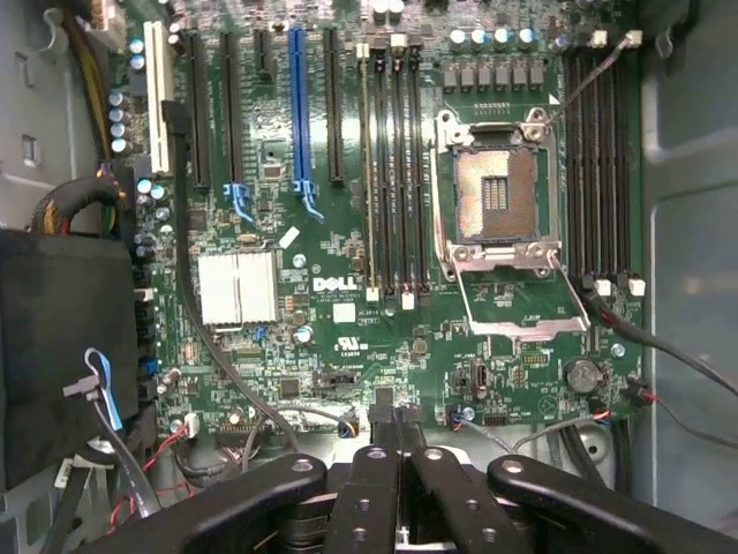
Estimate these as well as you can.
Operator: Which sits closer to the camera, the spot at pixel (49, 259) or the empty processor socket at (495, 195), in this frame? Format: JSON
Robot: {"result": "spot at pixel (49, 259)"}
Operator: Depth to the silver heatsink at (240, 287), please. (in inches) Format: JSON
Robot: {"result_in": 10.7}
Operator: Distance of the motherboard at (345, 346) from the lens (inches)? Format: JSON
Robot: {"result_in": 11.1}
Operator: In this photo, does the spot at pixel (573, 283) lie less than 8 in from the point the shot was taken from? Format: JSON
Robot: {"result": false}
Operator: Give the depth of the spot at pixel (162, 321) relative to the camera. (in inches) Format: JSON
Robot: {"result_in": 11.1}
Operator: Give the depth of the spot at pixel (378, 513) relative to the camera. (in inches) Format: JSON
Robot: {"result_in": 3.2}
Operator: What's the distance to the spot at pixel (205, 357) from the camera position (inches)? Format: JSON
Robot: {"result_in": 11.1}
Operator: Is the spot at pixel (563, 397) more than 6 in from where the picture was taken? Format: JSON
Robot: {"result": true}
